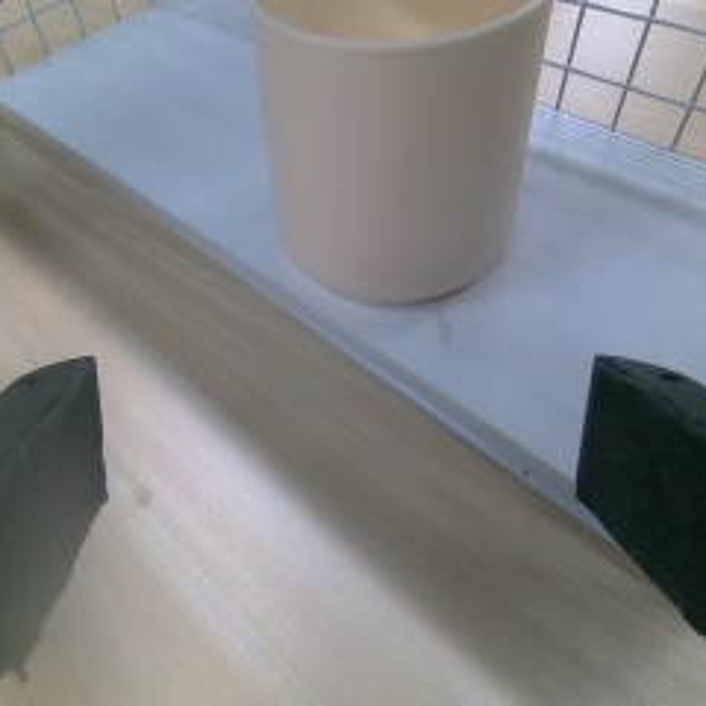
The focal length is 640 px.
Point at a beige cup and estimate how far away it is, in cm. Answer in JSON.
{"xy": [395, 77], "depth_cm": 15.6}
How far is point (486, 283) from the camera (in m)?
0.221
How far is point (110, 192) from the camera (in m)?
0.305
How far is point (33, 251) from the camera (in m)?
0.284
